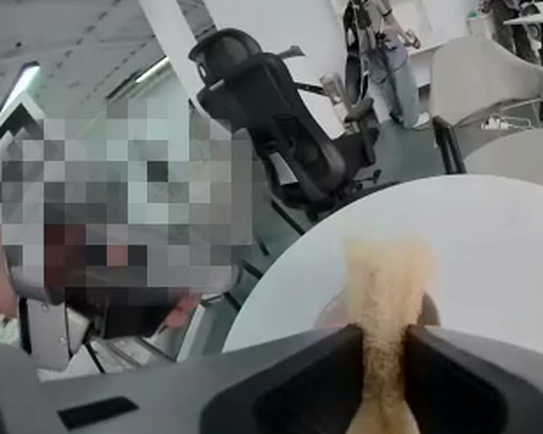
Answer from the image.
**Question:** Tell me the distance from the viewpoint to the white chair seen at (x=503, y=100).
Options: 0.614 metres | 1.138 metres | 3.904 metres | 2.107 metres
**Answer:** 0.614 metres

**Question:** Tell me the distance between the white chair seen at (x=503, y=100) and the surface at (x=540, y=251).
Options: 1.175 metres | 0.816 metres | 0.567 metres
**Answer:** 0.816 metres

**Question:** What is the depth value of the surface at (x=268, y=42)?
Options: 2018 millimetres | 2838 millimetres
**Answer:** 2838 millimetres

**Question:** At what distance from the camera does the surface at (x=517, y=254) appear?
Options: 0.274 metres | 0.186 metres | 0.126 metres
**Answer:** 0.186 metres

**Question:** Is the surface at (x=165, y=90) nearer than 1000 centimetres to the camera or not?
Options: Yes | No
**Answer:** Yes

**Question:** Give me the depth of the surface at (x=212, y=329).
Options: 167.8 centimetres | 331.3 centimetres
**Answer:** 167.8 centimetres

